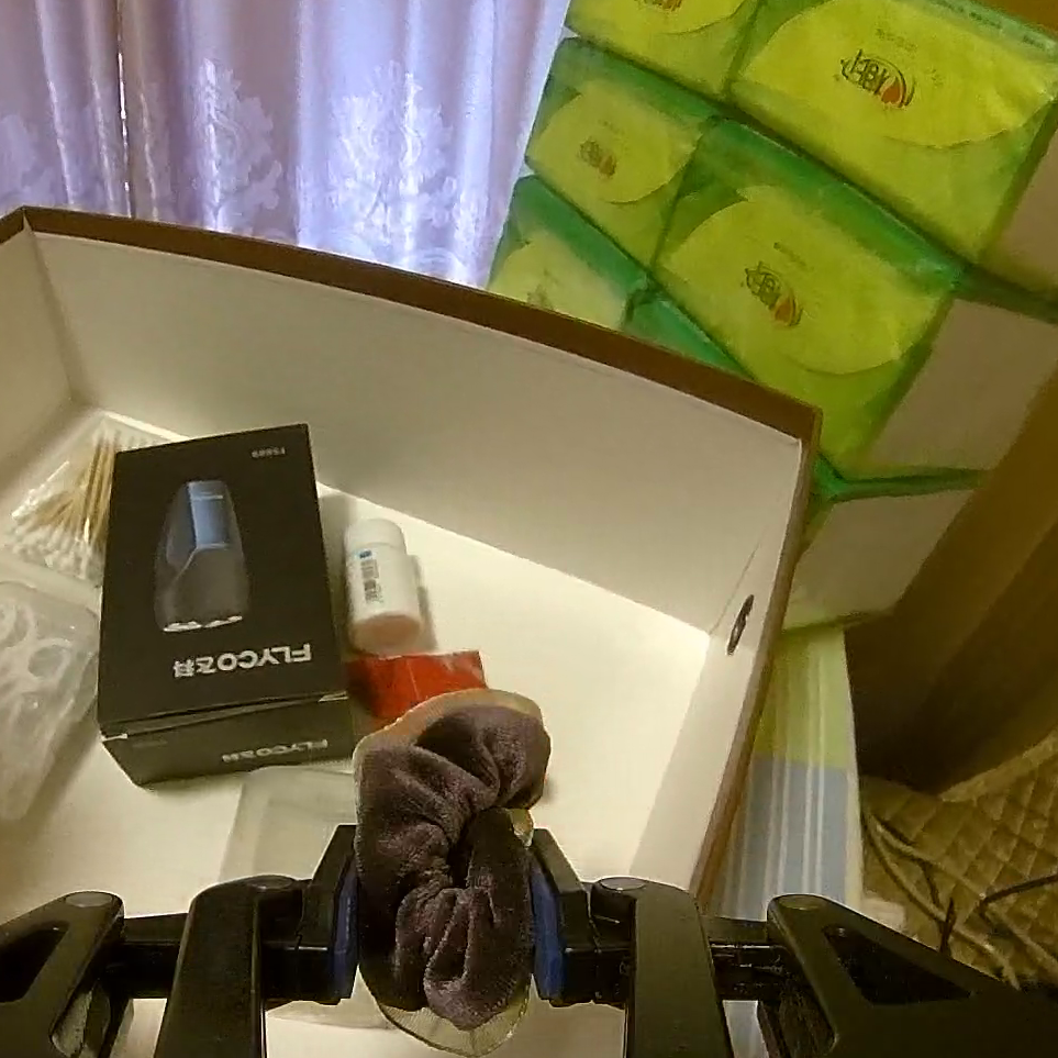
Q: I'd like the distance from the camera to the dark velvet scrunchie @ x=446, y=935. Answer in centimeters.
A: It's roughly 11.1 cm from the lens.
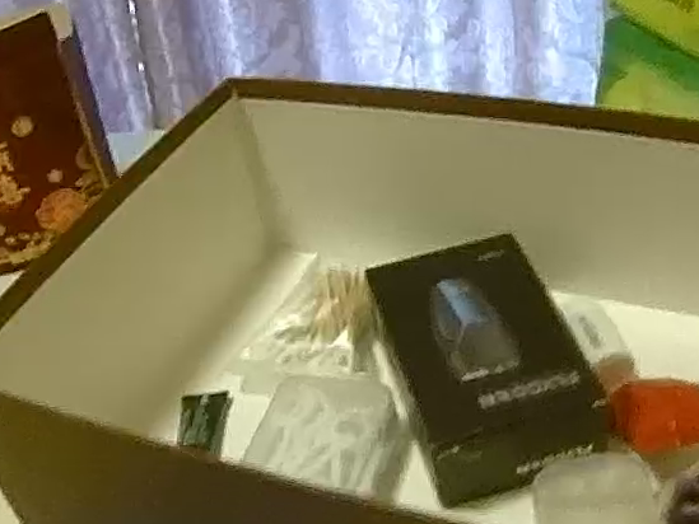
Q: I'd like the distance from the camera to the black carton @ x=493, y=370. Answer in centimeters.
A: It's roughly 41.5 cm from the lens.
